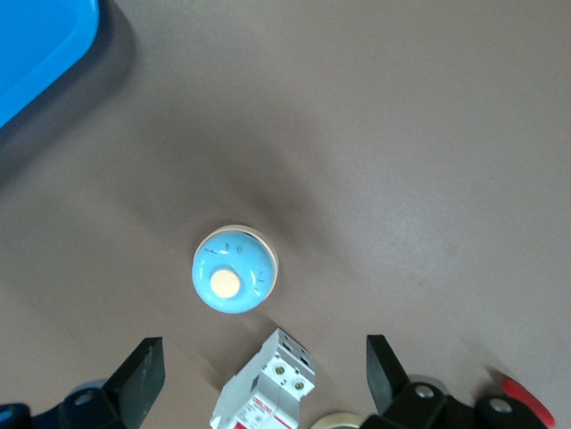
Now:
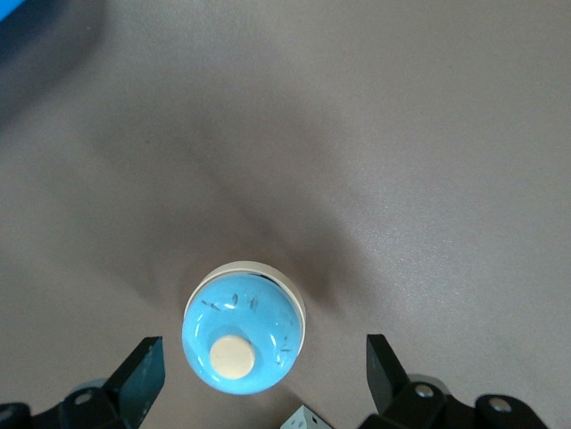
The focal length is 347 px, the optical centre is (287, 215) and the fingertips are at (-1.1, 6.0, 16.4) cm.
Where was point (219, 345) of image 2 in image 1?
[216, 275]
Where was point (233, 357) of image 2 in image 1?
[225, 283]
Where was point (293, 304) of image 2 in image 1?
[267, 252]
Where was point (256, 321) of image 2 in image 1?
[241, 261]
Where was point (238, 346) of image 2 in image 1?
[229, 276]
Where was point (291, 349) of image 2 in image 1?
[265, 280]
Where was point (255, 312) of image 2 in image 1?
[240, 255]
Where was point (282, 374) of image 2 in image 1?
[259, 299]
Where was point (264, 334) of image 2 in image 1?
[246, 269]
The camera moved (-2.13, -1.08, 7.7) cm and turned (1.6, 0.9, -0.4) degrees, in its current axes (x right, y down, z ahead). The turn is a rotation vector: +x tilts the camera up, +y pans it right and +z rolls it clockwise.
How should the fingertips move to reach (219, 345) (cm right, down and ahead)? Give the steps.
Same point in image 1: (216, 275)
Lens distortion: small
With the camera's turn undone = (216, 275) rotated by (-1.6, -0.9, 0.4) degrees = (209, 285)
Shift in y = 285 - 345 = -60 px
Pixels from centre = 285 - 215 = 70 px
Depth = (focal length * move down - pixels from centre * move ahead) / shift = (347 * (-1.08) - 70 * 7.7) / (-60) = (-374.76 - 539) / (-60) = -913.76 / (-60) = 15.2 cm
Right of the camera = (x - centre x) * depth / focal length = (219 - 287) * 15.2 / 347 = -3.0 cm
Down from the camera = (y - centre y) * depth / focal length = (345 - 215) * 15.2 / 347 = 5.7 cm
From the fingertips = (right, down, depth) - fingertips = (-3.0, 5.7, 15.2) - (-1.1, 6.0, 16.4) = (-1.9, -0.3, -1.2) cm
Would closing now pinch that exact spot? yes
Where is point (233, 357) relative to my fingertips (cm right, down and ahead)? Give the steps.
Same point in image 1: (225, 283)
Lens distortion: small
With the camera's turn undone = (225, 283) rotated by (-1.6, -0.9, 0.4) degrees = (218, 293)
Shift in y = 293 - 357 = -64 px
Pixels from centre = 293 - 215 = 78 px
Depth = (focal length * move down - pixels from centre * move ahead) / shift = (347 * (-1.08) - 78 * 7.7) / (-64) = (-374.76 - 600.6) / (-64) = -975.36 / (-64) = 15.2 cm
Right of the camera = (x - centre x) * depth / focal length = (233 - 287) * 15.2 / 347 = -2.4 cm
Down from the camera = (y - centre y) * depth / focal length = (357 - 215) * 15.2 / 347 = 6.2 cm
From the fingertips = (right, down, depth) - fingertips = (-2.4, 6.2, 15.2) - (-1.1, 6.0, 16.4) = (-1.3, 0.2, -1.2) cm
Would closing now pinch that exact spot? yes
